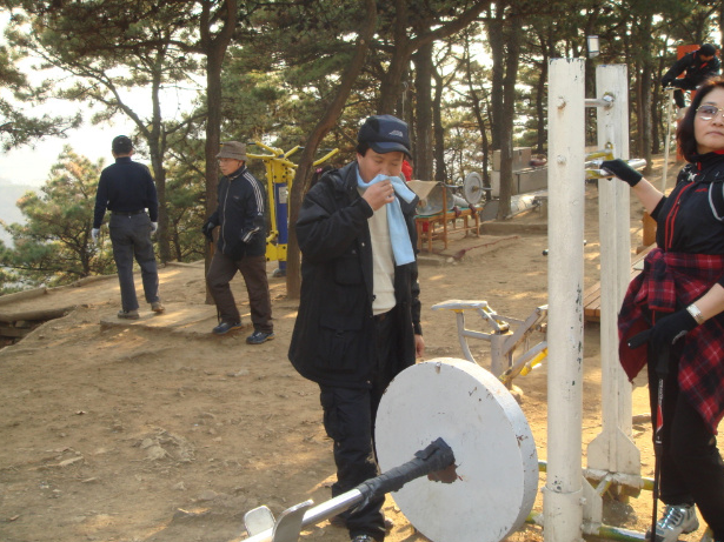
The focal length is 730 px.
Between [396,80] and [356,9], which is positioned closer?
[396,80]

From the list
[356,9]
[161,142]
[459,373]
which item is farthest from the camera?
[161,142]

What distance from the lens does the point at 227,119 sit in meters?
24.1

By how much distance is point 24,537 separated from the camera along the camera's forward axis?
3309mm

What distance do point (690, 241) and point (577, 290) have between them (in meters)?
0.41

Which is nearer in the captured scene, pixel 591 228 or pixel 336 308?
pixel 336 308

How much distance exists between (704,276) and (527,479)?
90 centimetres

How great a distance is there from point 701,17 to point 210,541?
29.2 meters

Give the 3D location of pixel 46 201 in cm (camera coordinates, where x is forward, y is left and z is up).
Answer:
(2923, 1264, 278)

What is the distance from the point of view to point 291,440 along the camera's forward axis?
4.62 m

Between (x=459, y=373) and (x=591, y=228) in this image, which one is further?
(x=591, y=228)

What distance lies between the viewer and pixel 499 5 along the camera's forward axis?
40.5 ft

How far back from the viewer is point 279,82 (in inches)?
965

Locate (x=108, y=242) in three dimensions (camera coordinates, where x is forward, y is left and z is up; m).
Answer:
(35.53, 12.33, 1.38)

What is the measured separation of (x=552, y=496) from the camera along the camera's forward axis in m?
2.67

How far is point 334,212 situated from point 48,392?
3.95 metres

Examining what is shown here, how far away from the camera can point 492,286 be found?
9.63 metres

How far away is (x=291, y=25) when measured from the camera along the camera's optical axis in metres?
11.6

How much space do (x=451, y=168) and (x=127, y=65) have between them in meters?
22.2

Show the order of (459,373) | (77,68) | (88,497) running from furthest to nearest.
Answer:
(77,68) > (88,497) > (459,373)

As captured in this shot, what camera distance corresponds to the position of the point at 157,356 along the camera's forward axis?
6.85 meters

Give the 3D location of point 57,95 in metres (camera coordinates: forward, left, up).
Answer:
(21.43, 8.95, 5.15)

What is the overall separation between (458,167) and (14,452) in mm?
39331
